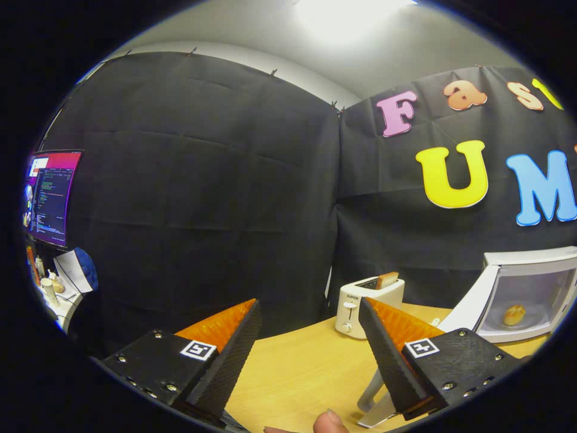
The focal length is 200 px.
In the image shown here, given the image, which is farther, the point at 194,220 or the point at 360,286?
the point at 194,220

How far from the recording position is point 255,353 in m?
0.347

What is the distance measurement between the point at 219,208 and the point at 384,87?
8.090ft

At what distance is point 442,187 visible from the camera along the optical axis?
22.73 inches

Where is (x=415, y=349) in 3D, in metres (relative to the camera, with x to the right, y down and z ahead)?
(0.055, 0.068, 0.054)

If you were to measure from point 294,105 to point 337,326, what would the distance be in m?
1.182

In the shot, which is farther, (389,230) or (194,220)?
(389,230)

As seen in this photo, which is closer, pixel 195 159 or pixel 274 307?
pixel 195 159

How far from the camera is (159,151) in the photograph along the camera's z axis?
1.901 ft

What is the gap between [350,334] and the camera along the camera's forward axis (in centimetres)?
38.7

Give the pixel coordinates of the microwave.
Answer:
(540, 294)

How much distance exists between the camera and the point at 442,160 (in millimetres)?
583

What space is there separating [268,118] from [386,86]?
6.419 feet

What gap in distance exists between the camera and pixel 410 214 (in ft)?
2.240

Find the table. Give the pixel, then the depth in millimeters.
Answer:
[299, 367], 293 millimeters

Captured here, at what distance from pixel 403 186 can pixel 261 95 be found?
866 millimetres

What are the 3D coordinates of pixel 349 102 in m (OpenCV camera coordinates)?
(0.663, -1.549, 1.864)

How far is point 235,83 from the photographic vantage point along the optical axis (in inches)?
30.05

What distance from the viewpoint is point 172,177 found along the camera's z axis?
0.609 meters
